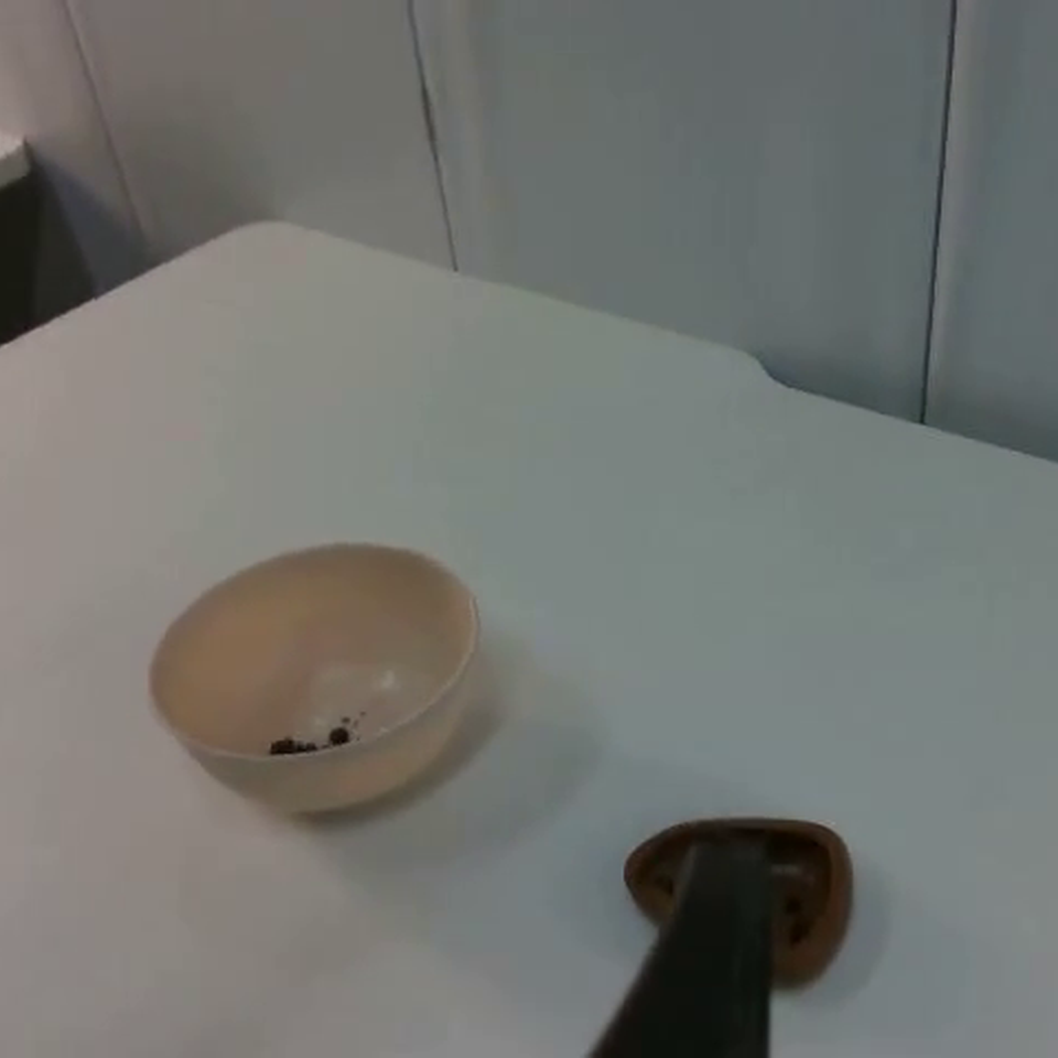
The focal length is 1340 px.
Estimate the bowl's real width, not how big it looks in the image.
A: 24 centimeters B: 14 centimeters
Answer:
B
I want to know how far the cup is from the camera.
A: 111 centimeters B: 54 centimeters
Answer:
B
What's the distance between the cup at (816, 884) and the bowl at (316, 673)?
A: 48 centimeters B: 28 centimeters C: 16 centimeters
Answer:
B
